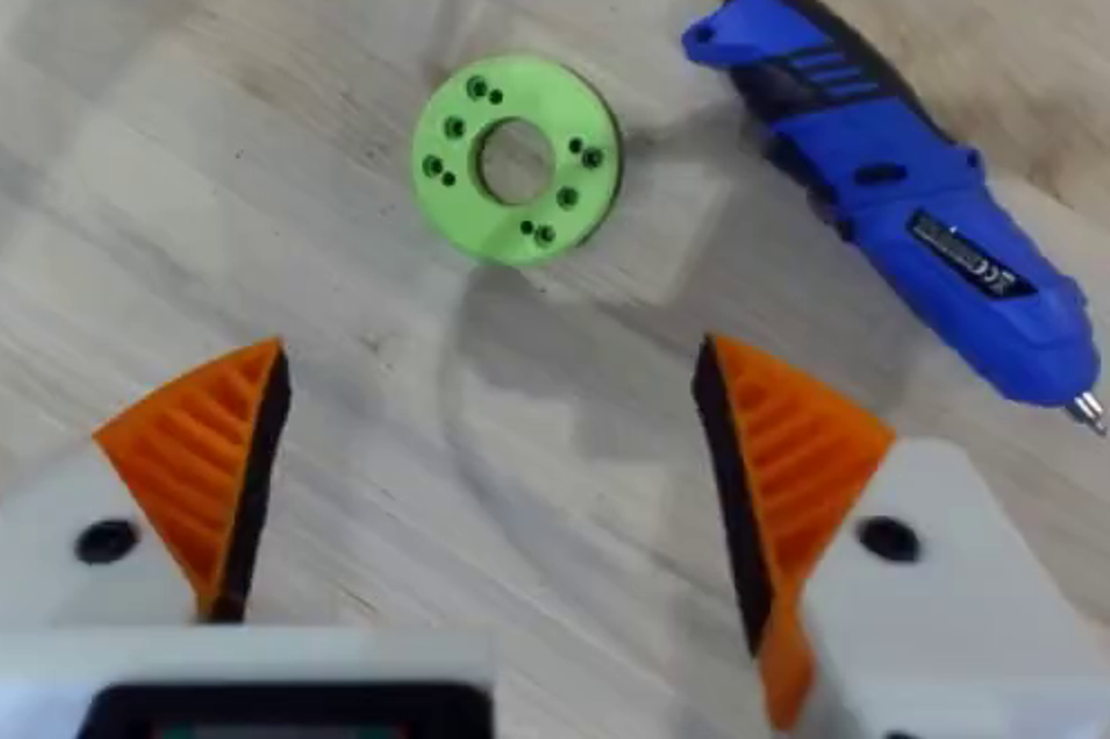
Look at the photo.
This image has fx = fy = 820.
Input: What is the maximum extent of the blue screwdriver? A rough figure will do. Tell me briefly.
Output: Best guess, 0.20 meters.
Input: Across, is the green disc bigger than 0.2 meters? Write 1 for yes and 0 for no.
Output: 0
Input: How far off is the blue screwdriver from whoever took this picture? A rough figure will do. Answer in a sentence.
Output: It's roughly 0.30 meters from the lens.
